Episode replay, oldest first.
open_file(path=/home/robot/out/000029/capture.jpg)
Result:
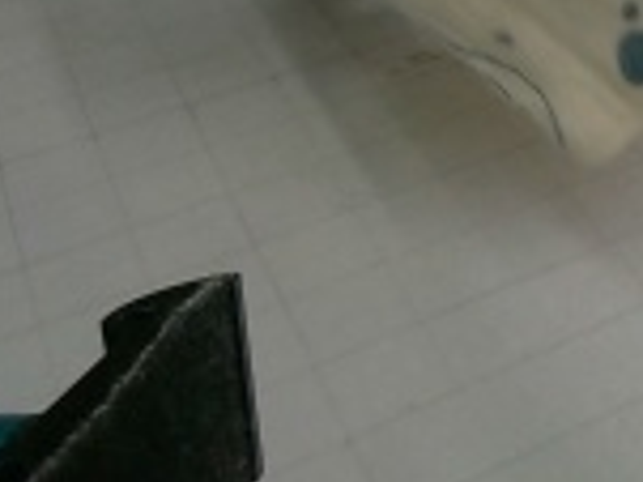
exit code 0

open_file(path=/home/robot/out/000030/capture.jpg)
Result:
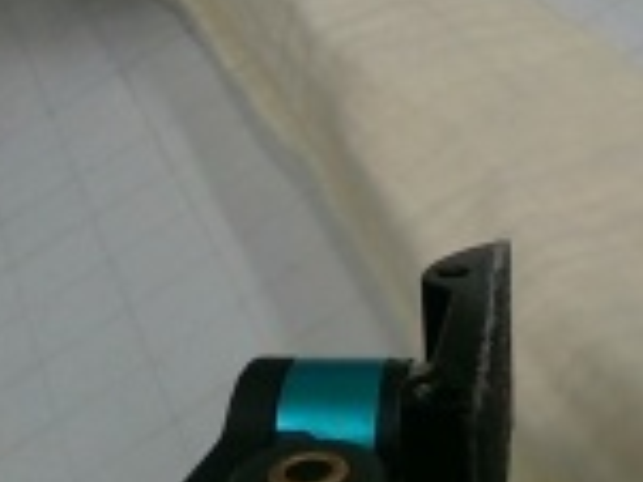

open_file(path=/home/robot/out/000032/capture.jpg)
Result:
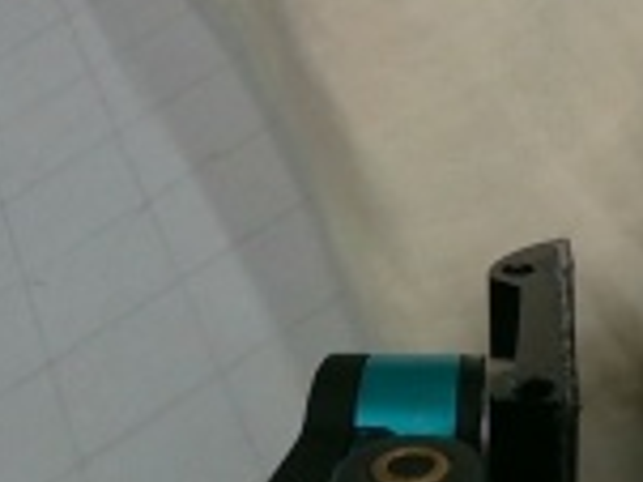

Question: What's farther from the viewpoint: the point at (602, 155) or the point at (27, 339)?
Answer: point at (27, 339)

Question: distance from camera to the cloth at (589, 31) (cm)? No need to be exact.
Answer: 15

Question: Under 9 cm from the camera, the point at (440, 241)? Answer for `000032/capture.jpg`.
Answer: no

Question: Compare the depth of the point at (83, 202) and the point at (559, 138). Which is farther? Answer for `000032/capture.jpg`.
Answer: point at (83, 202)

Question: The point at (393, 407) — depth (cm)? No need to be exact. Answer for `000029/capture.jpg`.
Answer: 18

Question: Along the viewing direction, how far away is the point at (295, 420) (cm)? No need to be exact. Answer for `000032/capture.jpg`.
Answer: 13

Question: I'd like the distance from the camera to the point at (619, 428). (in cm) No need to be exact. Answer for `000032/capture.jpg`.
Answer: 11

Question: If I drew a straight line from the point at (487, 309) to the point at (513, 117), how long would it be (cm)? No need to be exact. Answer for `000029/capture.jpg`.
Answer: 7

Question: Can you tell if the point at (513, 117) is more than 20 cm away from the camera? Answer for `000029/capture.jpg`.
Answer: yes

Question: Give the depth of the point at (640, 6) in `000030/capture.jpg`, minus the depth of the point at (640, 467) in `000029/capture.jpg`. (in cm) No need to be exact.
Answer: 7

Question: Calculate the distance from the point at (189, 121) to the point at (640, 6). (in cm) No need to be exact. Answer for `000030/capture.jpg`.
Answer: 13

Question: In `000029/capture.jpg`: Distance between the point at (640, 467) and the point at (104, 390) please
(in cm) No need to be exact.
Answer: 12

